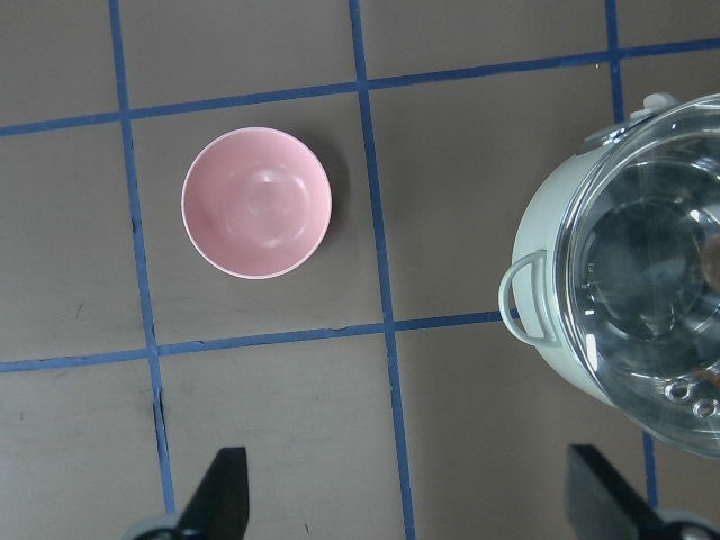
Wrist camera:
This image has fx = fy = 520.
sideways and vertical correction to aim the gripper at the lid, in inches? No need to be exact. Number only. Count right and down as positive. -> (9, -2)
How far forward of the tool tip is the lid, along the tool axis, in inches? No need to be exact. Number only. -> 12
